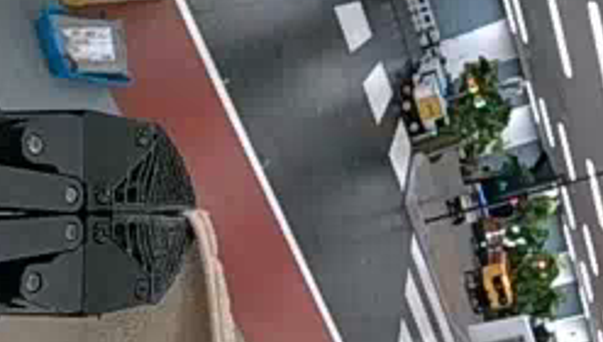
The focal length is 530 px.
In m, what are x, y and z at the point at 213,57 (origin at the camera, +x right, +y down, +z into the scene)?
(-0.464, -0.613, 3.028)

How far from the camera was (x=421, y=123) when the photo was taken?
866.7 cm

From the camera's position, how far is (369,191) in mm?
5278

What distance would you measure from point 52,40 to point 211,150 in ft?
3.080

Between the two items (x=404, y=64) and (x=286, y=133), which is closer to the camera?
(x=286, y=133)

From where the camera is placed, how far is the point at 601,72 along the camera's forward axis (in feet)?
18.781

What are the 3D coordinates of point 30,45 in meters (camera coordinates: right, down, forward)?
(-0.851, -0.395, 1.839)

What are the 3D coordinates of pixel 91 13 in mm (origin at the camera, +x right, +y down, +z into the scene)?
(-783, -592, 2173)

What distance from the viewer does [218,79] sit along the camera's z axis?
2.979 m

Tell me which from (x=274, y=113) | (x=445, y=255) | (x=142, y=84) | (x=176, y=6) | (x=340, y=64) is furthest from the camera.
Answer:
(x=445, y=255)

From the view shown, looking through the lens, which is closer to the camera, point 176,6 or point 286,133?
point 176,6

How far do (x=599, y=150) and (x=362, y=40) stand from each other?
3.604 metres

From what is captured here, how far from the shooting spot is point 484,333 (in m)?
7.122

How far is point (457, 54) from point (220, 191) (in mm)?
10126

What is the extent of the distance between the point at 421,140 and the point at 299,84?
4711mm

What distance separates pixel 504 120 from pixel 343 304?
6.279 m

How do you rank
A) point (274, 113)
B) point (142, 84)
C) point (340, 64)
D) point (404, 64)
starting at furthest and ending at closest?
point (404, 64) > point (340, 64) > point (274, 113) > point (142, 84)

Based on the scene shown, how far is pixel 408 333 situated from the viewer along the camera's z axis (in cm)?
493.8

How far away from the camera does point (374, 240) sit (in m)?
4.853

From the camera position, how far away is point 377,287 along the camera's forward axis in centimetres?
450.3

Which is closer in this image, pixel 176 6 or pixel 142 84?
pixel 142 84

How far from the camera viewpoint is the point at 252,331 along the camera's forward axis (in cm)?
246.4

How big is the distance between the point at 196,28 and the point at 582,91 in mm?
5979
